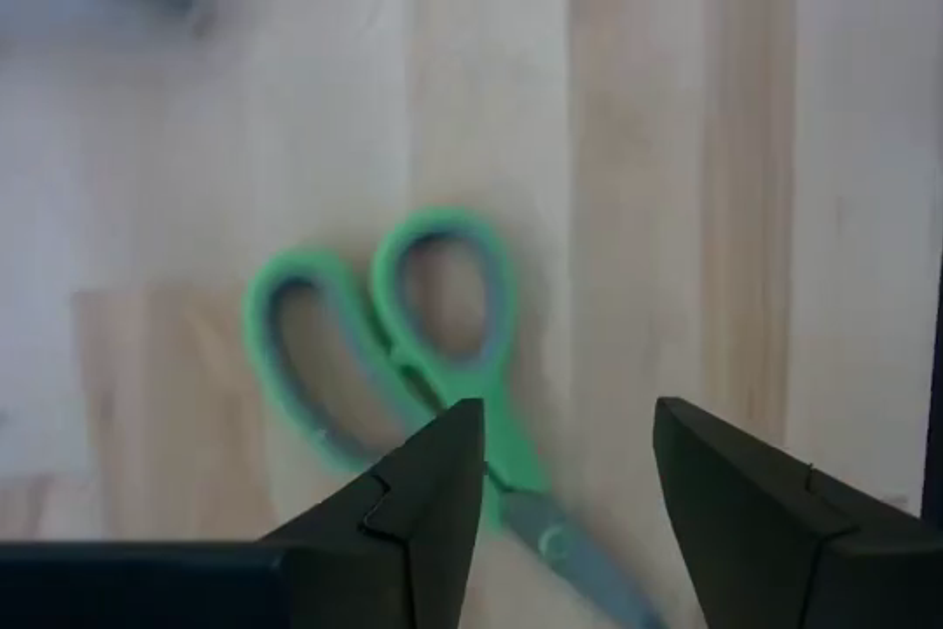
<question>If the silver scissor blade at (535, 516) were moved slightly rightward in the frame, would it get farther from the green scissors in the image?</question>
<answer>Yes</answer>
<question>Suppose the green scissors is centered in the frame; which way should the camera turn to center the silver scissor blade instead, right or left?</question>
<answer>Right</answer>
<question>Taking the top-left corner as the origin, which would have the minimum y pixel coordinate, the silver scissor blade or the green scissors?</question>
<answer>The green scissors</answer>
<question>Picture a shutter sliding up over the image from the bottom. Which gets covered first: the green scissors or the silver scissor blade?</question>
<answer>The silver scissor blade</answer>
